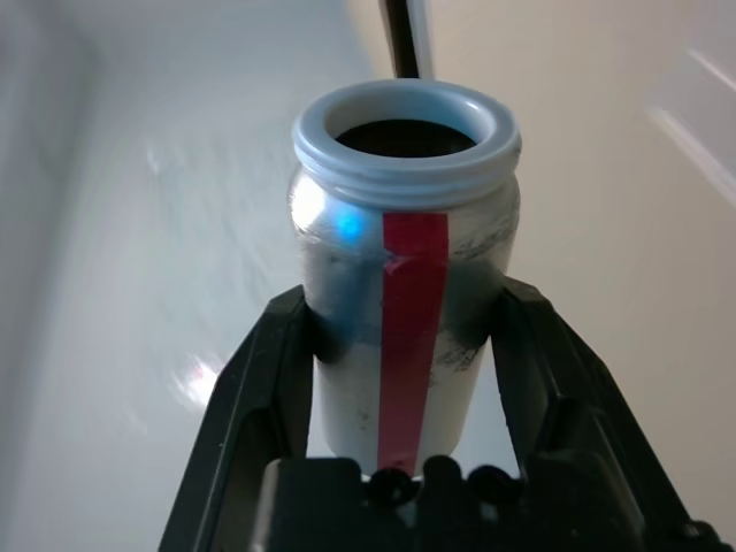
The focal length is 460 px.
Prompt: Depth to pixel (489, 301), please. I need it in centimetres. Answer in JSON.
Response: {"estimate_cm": 9.8}

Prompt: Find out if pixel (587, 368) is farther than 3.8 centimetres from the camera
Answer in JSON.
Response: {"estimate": true}

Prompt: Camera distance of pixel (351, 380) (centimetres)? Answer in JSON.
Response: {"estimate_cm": 10.6}

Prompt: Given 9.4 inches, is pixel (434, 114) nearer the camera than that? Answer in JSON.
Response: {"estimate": true}

